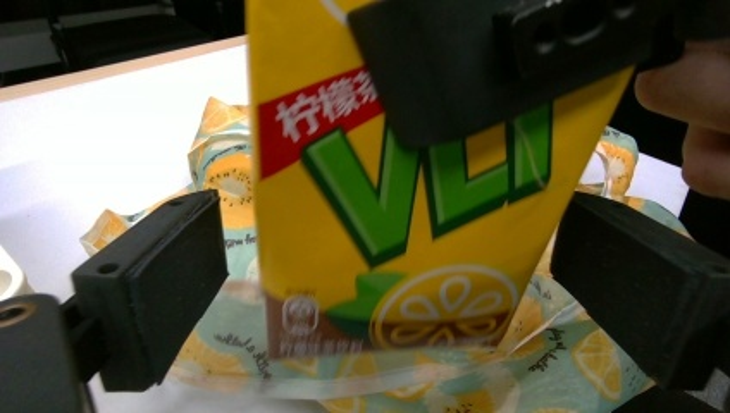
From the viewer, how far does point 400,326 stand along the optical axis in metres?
0.093

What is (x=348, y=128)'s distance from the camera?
2.56 inches

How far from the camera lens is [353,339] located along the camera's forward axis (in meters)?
0.094

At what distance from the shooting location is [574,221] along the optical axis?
0.088m

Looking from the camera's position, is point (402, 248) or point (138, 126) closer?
point (402, 248)

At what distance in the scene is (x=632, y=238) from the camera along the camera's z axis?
2.87 inches

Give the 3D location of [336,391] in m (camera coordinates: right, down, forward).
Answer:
(-0.011, 0.077, 0.153)

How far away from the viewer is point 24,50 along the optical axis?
1199 mm

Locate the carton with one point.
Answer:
[405, 226]

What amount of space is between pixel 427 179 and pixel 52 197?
0.284m

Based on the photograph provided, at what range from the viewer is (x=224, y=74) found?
42.0 centimetres

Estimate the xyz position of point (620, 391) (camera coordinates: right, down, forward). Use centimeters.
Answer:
(11.4, 8.2, 16.4)

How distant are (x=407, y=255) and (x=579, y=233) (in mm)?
42

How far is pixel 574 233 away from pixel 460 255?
0.031m

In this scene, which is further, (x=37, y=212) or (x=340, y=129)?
(x=37, y=212)

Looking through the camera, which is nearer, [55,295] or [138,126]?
[55,295]

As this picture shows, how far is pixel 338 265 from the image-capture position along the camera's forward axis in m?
0.081

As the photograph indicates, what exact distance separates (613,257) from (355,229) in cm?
5.4
